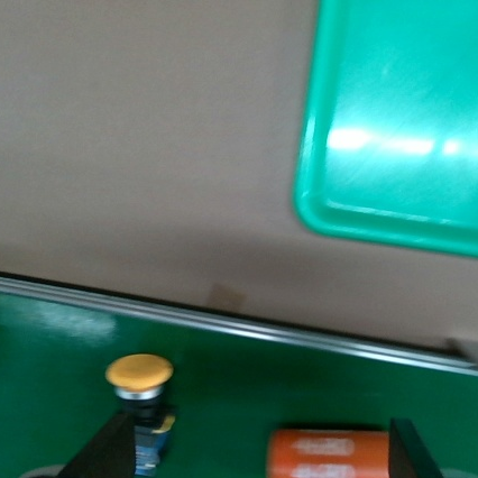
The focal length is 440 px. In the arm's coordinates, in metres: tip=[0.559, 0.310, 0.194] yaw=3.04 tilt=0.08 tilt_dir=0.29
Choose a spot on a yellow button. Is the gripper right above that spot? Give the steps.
Yellow button: pixel (138, 373)
Where the gripper would land: (297, 307)
Gap right in the picture ≈ -0.101 m
Gap up in the picture ≈ -0.026 m
Picture right, in the arm's axes = (cos(yaw), sin(yaw)) = (cos(3.04), sin(3.04)) = (-0.995, 0.101)
Picture up, in the arm's axes = (-sin(yaw), cos(yaw)) = (-0.101, -0.995)
Move = gap right × picture right + gap up × picture up = -0.101 × (-0.995, 0.101) + (-0.026) × (-0.101, -0.995) = (0.103, 0.016) m
Target = tip + move = (0.559, 0.310) + (0.103, 0.016) = (0.662, 0.326) m
Length of the move = √(0.103² + 0.016²) = 0.104 m
Lined up (within 0.02 m)? 0.104 ≥ 0.02, so no
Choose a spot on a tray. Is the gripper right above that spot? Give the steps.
Tray: pixel (475, 128)
Where the gripper would land: (297, 307)
Gap right in the picture ≈ 0.137 m
Gap up in the picture ≈ 0.141 m
Picture right, in the arm's axes = (cos(yaw), sin(yaw)) = (cos(3.04), sin(3.04)) = (-0.995, 0.101)
Picture up, in the arm's axes = (-sin(yaw), cos(yaw)) = (-0.101, -0.995)
Move = gap right × picture right + gap up × picture up = 0.137 × (-0.995, 0.101) + 0.141 × (-0.101, -0.995) = (-0.151, -0.126) m
Target = tip + move = (0.559, 0.310) + (-0.151, -0.126) = (0.408, 0.184) m
Length of the move = √((-0.151)² + (-0.126)²) = 0.197 m
Lined up (within 0.02 m)? 0.197 ≥ 0.02, so no
